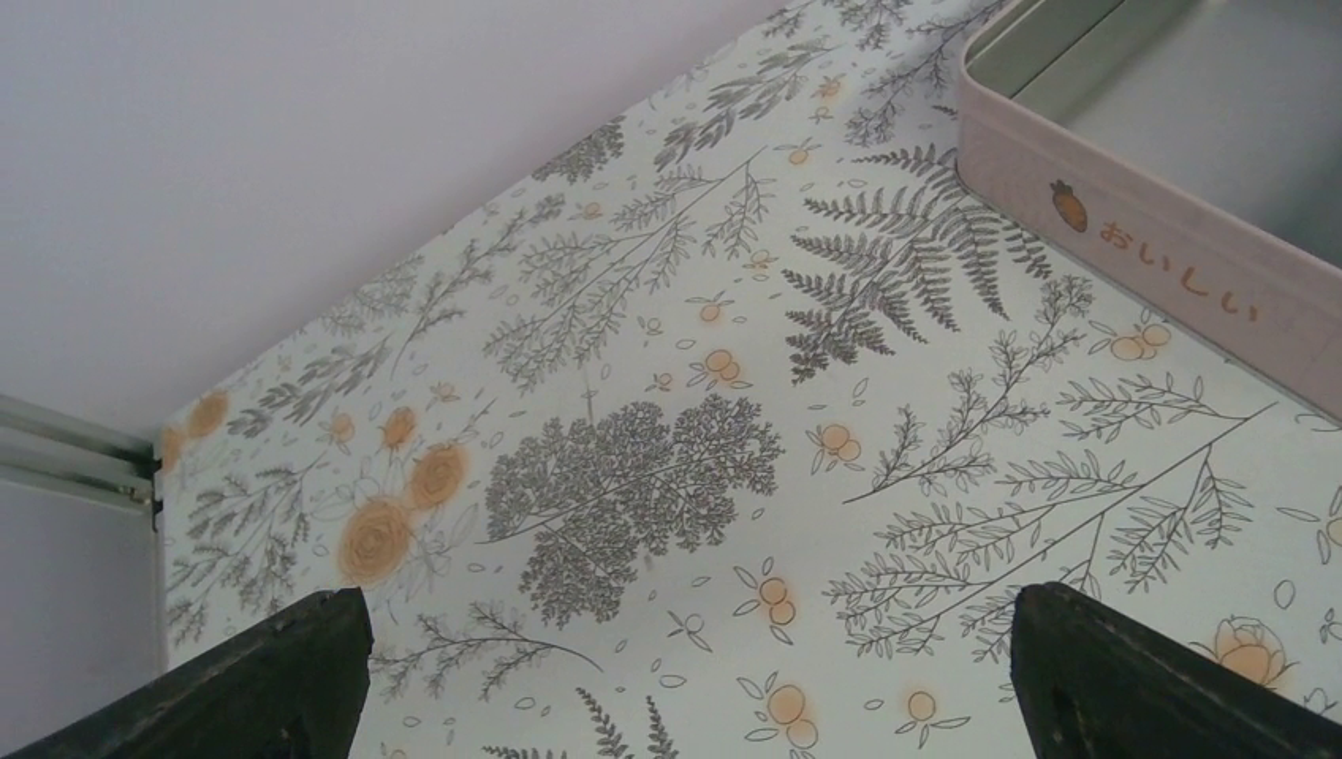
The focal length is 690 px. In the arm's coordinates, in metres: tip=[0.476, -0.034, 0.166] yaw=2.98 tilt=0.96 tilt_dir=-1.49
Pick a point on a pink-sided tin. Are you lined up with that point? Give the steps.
Pink-sided tin: at (1152, 106)
Going straight down, the gripper lands at: (840, 686)
Offset right in the picture ≈ 0.152 m
Offset up in the picture ≈ 0.216 m
Picture right, in the arm's axes = (cos(yaw), sin(yaw)) = (cos(2.98), sin(2.98)) = (-0.987, 0.161)
Picture up, in the arm's axes = (-sin(yaw), cos(yaw)) = (-0.161, -0.987)
Move = offset right × picture right + offset up × picture up = 0.152 × (-0.987, 0.161) + 0.216 × (-0.161, -0.987) = (-0.185, -0.189) m
New position = tip + move = (0.476, -0.034) + (-0.185, -0.189) = (0.291, -0.223) m
Distance to move = √((-0.185)² + (-0.189)²) = 0.264 m
Lined up (within 0.02 m)? 0.264 ≥ 0.02, so no
